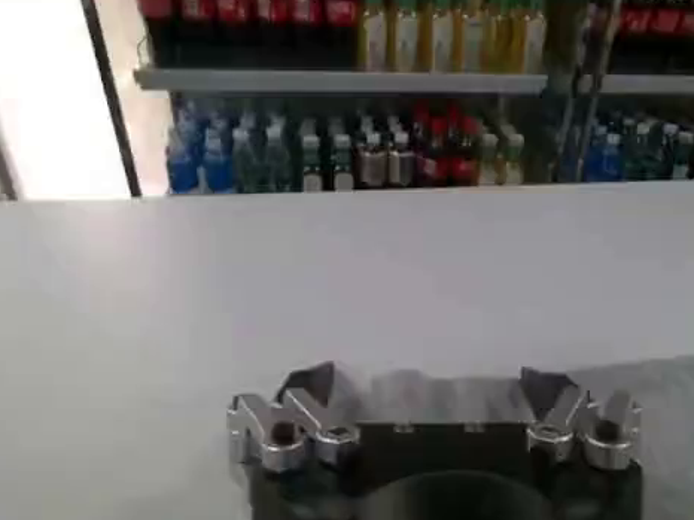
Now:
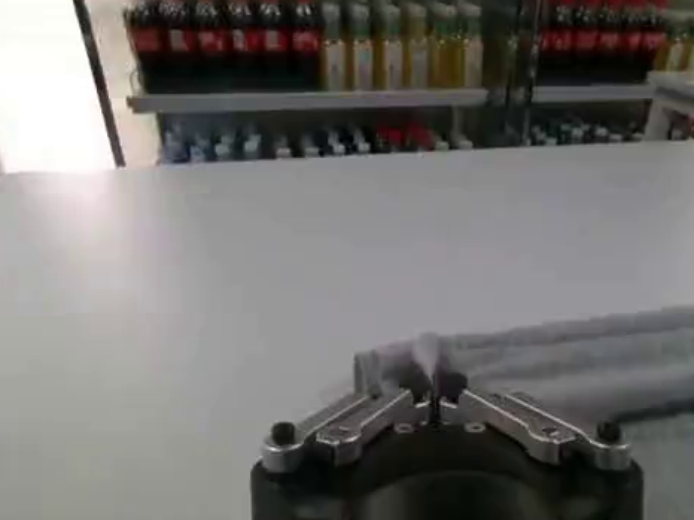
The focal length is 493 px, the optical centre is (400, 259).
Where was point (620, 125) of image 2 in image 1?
[689, 120]
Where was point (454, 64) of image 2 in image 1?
[512, 44]
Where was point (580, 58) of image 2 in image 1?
[658, 43]
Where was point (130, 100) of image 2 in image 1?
[137, 74]
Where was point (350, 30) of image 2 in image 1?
[394, 0]
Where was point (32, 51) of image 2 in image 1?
[33, 8]
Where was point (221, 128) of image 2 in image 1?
[240, 107]
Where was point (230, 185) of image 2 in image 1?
[255, 244]
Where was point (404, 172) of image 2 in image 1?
[500, 226]
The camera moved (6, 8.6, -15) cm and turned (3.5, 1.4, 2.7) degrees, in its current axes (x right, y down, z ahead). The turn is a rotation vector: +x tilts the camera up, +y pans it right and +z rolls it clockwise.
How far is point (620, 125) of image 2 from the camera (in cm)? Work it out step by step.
Match in image 1: (689, 120)
Lens distortion: small
With the camera's turn undone = (689, 120) rotated by (-3.5, -1.4, -2.7) degrees = (663, 141)
Shift in x = 663 − 620 = 43 px
Pixels from centre = 663 − 400 = 263 px
Depth = (focal length × move right − pixels from centre × move ahead) ÷ shift = (493 × 6 − 263 × (-15)) ÷ 43 = (2958 − (-3945)) ÷ 43 = 6903 ÷ 43 = 160.5 cm
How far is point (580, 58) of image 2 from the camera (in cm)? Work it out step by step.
Match in image 1: (658, 43)
Lens distortion: small
With the camera's turn undone = (658, 43) rotated by (-3.5, -1.4, -2.7) degrees = (627, 69)
Shift in x = 627 − 580 = 47 px
Pixels from centre = 627 − 400 = 227 px
Depth = (focal length × move right − pixels from centre × move ahead) ÷ shift = (493 × 6 − 227 × (-15)) ÷ 47 = (2958 − (-3405)) ÷ 47 = 6363 ÷ 47 = 135.4 cm
